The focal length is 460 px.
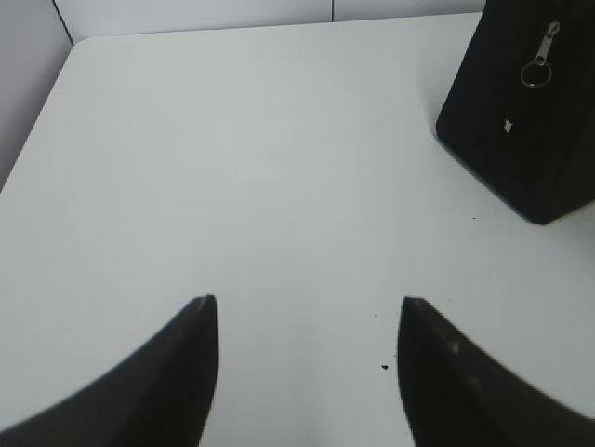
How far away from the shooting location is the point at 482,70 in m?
0.423

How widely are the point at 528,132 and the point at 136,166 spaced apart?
39.7 centimetres

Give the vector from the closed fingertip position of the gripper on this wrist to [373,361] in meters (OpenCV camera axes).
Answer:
(0.055, 0.084, 0.226)

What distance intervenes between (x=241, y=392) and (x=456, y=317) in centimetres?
17.7

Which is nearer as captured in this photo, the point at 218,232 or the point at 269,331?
the point at 269,331

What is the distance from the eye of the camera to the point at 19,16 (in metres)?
0.607

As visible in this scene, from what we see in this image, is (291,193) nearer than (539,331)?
No

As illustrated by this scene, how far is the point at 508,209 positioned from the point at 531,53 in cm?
14.0

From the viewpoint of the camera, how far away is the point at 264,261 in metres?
0.414

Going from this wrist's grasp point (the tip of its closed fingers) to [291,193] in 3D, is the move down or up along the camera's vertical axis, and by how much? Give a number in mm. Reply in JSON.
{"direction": "up", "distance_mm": 47}

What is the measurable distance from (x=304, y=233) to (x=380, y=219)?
74 millimetres

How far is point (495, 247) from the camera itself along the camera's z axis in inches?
16.01

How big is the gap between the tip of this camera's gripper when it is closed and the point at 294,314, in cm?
26.3

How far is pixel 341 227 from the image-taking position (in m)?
0.433

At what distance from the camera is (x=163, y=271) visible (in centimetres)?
41.6

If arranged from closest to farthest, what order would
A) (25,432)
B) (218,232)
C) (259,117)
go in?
(25,432)
(218,232)
(259,117)

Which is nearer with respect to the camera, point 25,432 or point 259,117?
point 25,432

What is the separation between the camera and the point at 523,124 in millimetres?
402

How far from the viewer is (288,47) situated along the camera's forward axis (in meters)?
0.657

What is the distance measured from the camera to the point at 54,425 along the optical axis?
6.6 centimetres

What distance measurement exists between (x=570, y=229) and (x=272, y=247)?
26.8 centimetres

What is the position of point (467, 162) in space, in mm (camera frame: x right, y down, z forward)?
(174, -47, 472)

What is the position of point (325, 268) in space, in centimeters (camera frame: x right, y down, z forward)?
(2.5, 5.3, 40.4)

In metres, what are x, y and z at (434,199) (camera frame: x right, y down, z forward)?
(0.134, -0.008, 0.448)

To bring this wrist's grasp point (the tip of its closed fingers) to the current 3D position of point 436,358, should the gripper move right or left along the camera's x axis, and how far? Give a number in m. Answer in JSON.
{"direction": "right", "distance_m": 0.025}

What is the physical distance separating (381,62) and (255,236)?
12.64 inches

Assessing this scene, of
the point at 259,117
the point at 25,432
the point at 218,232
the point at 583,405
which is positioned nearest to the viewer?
the point at 25,432
